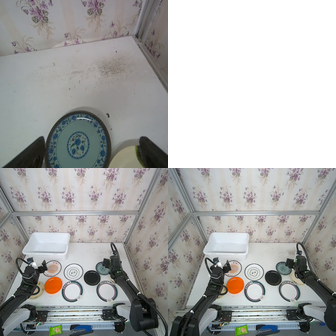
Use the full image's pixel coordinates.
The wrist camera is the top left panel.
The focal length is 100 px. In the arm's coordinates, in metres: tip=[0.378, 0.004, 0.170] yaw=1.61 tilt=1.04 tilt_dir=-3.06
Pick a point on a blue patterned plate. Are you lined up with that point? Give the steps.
Blue patterned plate: pixel (78, 142)
Spot straight below the gripper: (95, 148)
Error right in the picture ≈ -0.040 m
Error up in the picture ≈ 0.012 m
Picture right, in the arm's axes = (cos(yaw), sin(yaw)) = (cos(1.61), sin(1.61)) = (-0.039, 0.999)
Picture up, in the arm's axes = (-sin(yaw), cos(yaw)) = (-0.999, -0.039)
Move = error right · picture right + error up · picture up = -0.040 · (-0.039, 0.999) + 0.012 · (-0.999, -0.039) = (-0.010, -0.040) m
Target = tip + move = (0.378, 0.004) + (-0.010, -0.040) = (0.368, -0.036) m
Length of the move = √((-0.010)² + (-0.040)²) = 0.041 m
Lined up (within 0.02 m)? 0.041 ≥ 0.02, so no
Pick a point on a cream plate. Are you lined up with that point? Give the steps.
Cream plate: pixel (124, 162)
Spot straight below the gripper: (95, 148)
Error right in the picture ≈ 0.063 m
Error up in the picture ≈ -0.025 m
Picture right, in the arm's axes = (cos(yaw), sin(yaw)) = (cos(1.61), sin(1.61)) = (-0.039, 0.999)
Picture up, in the arm's axes = (-sin(yaw), cos(yaw)) = (-0.999, -0.039)
Move = error right · picture right + error up · picture up = 0.063 · (-0.039, 0.999) + (-0.025) · (-0.999, -0.039) = (0.023, 0.064) m
Target = tip + move = (0.378, 0.004) + (0.023, 0.064) = (0.401, 0.068) m
Length of the move = √(0.023² + 0.064²) = 0.068 m
Lined up (within 0.02 m)? 0.068 ≥ 0.02, so no
